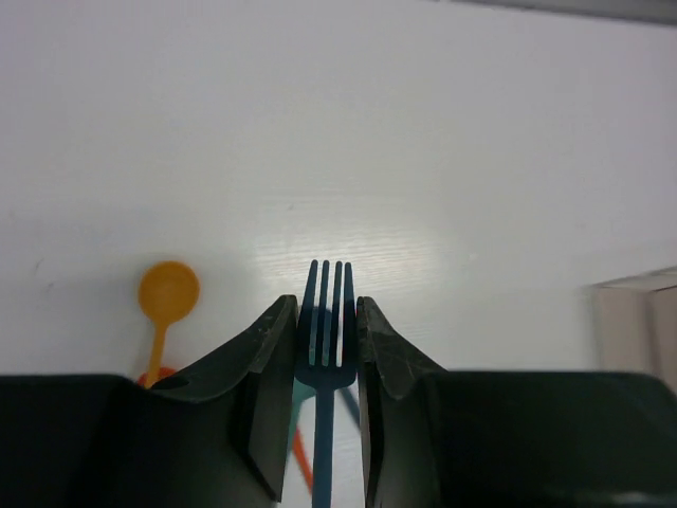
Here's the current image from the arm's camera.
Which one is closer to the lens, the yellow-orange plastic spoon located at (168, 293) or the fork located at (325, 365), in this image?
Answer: The fork
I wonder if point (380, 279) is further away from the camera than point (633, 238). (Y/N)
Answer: N
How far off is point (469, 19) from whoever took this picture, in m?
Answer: 0.362 meters
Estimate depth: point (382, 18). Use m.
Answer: 0.340 meters
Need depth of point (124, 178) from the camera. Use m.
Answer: 0.288 meters
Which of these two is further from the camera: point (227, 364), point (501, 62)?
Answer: Point (501, 62)
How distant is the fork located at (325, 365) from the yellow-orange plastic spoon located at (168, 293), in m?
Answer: 0.193 meters
